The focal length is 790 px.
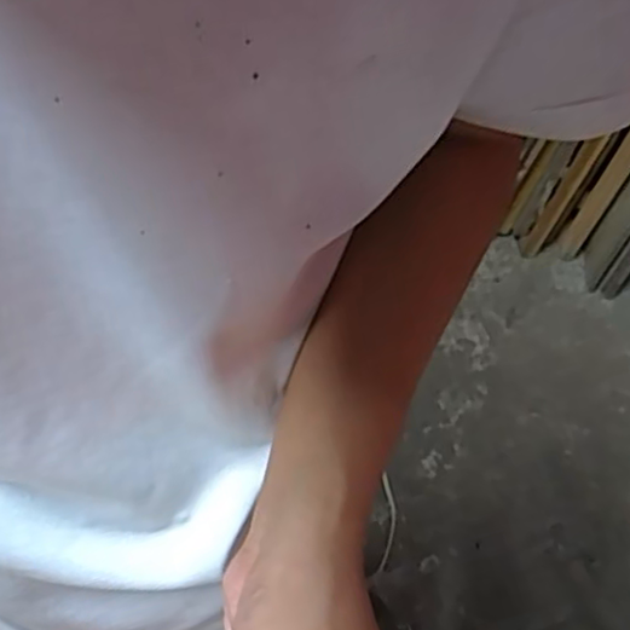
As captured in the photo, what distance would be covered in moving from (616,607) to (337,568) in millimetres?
1205

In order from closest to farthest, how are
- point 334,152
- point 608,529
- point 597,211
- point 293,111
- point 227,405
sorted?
point 293,111
point 334,152
point 227,405
point 608,529
point 597,211

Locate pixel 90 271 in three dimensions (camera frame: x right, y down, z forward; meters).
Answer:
(-0.072, -0.013, 0.257)

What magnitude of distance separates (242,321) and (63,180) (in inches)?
3.37

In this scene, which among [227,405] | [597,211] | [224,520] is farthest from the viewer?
[597,211]

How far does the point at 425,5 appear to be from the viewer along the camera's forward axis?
228 mm

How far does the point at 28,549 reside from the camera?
35.6cm

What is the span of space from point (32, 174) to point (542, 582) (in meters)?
1.308

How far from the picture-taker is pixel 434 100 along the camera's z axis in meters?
0.272

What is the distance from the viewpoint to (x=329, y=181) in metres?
0.273

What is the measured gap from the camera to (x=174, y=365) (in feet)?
0.991

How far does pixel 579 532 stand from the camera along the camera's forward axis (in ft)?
4.558

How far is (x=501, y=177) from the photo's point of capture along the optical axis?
1.291ft

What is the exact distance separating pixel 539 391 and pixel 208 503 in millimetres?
1323

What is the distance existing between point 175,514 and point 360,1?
0.250 meters

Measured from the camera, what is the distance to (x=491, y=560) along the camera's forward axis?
135.7cm

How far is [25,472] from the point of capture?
12.38 inches

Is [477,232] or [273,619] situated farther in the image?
[477,232]

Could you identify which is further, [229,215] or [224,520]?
[224,520]

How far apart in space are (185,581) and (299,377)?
4.84 inches

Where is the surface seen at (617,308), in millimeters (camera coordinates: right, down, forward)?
(658, -6, 1716)

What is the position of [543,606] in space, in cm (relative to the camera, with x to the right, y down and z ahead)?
(39.6, 50.4, 129.9)

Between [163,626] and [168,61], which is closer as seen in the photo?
[168,61]
